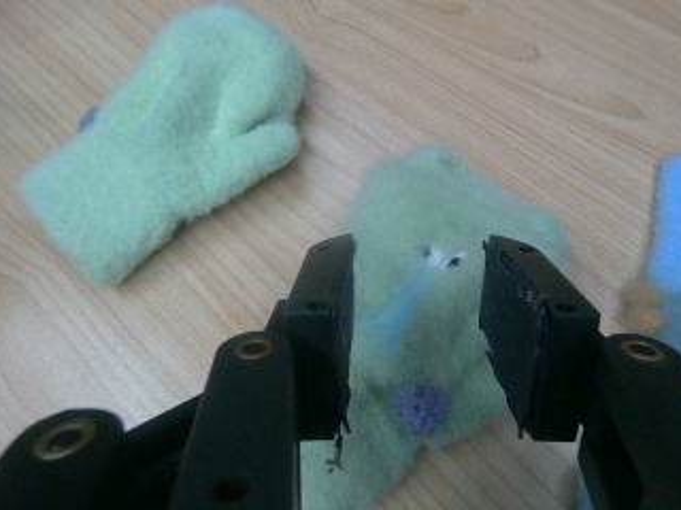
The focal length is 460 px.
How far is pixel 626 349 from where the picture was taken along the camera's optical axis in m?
0.067

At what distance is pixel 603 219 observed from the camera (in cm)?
16.5

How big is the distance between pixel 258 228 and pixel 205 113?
4.6 centimetres

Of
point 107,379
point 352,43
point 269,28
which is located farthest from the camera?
point 352,43

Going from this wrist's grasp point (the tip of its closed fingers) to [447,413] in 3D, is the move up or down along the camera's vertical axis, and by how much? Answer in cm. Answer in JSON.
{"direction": "down", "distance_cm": 4.2}

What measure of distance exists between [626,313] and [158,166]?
0.169m

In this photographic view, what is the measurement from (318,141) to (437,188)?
55 mm

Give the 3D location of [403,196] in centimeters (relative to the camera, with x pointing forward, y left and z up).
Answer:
(16.0, -2.2, 2.0)

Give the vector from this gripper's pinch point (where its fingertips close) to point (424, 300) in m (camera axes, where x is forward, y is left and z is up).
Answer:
(0.026, -0.008, -0.007)

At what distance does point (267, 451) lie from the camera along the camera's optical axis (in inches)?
2.06

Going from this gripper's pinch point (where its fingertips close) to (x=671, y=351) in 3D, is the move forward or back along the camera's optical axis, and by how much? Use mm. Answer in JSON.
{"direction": "back", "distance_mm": 46}

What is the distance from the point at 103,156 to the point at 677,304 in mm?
202

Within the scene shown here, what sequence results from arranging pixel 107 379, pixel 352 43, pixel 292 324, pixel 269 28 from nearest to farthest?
pixel 292 324 → pixel 107 379 → pixel 269 28 → pixel 352 43

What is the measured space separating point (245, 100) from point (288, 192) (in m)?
0.036

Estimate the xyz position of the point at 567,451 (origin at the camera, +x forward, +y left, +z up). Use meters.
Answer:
(0.136, -0.069, -0.060)

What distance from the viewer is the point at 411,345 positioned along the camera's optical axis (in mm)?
139

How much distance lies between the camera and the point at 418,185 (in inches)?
6.37

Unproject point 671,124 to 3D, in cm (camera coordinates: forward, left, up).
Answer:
(17.9, -13.6, 5.4)

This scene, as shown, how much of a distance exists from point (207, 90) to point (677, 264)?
0.582 feet

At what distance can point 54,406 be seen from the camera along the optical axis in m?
0.156

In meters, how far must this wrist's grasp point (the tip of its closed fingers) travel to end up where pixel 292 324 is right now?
0.045

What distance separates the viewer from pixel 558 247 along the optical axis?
158mm

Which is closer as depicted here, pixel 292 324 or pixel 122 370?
pixel 292 324

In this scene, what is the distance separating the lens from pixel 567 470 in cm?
13.4

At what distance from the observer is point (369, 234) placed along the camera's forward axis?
0.520ft

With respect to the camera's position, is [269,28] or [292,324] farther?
[269,28]

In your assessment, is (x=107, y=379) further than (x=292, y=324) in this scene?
Yes
